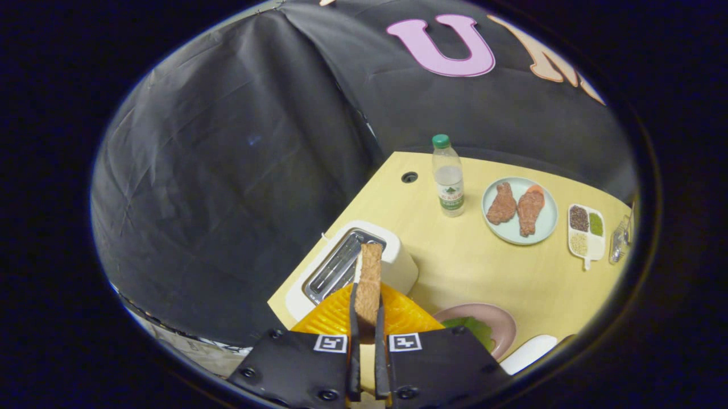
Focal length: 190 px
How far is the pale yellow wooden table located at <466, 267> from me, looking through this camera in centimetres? About 33.2 centimeters
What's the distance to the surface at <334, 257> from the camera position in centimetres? About 27.4 centimeters
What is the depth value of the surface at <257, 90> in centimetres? About 44.2 centimeters
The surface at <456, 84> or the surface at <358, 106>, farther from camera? The surface at <358, 106>
